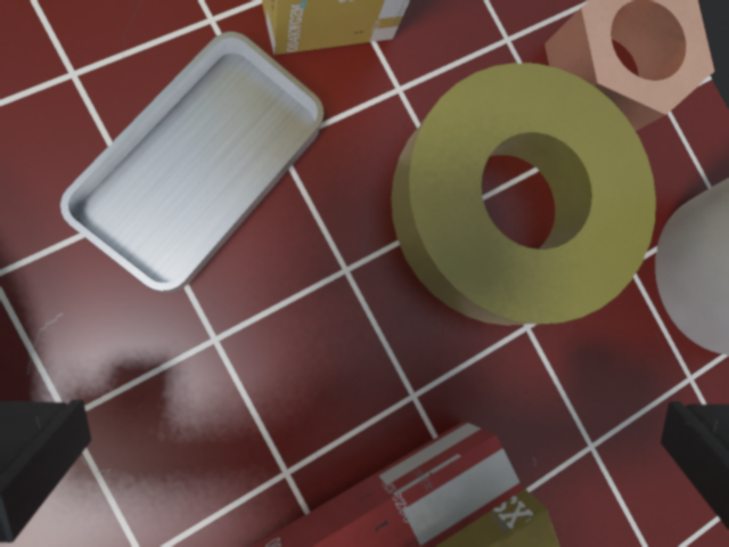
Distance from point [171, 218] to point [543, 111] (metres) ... 0.10 meters
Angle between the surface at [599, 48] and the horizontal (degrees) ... 0 deg
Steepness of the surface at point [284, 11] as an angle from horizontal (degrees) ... 90 deg
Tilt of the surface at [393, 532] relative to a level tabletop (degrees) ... 0 deg
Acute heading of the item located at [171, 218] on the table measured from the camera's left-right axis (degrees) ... 52 deg
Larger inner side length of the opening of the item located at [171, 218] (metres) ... 0.06 meters
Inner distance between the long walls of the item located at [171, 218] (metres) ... 0.03 meters
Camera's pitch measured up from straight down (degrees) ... 13 deg
